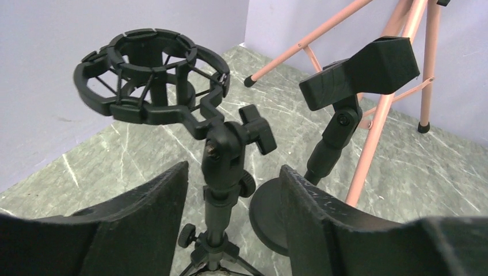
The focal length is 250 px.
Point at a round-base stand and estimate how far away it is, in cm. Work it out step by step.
Pixel: (265, 206)
Edge pixels: (263, 183), (270, 248)
Size in pixels = √((270 − 263)² + (248 − 183)²) = 65 px
Physical size ≈ 8.4 cm
Depth = focal length × physical size / size in pixels = 250 × 8.4 / 65 = 32.3 cm
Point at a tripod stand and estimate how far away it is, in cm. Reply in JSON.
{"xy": [409, 15], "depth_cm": 26.3}
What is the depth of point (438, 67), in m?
0.491
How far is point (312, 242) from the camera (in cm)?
8.1
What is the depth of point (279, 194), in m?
0.336
